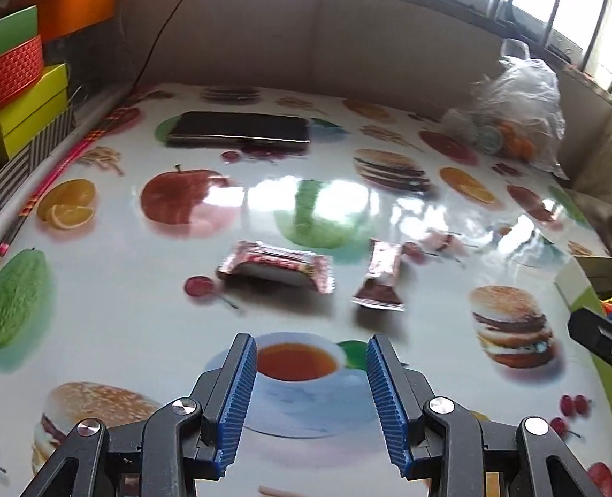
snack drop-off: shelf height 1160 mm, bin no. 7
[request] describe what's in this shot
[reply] A gripper with two blue-padded fingers is over a table with a food-print cover, with two wrapped snack bars in front of it, a dark phone-like slab behind them, a clear plastic bag at the back right and colourful boxes at the left edge.
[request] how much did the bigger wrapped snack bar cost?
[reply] Can't tell the price from the photo.
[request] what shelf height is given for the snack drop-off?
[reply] The shelf height is 1160 mm.
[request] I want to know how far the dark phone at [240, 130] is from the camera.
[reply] around 35.5 cm
